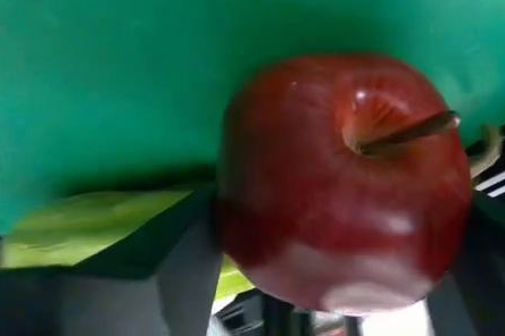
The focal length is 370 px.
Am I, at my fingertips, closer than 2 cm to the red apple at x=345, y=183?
no
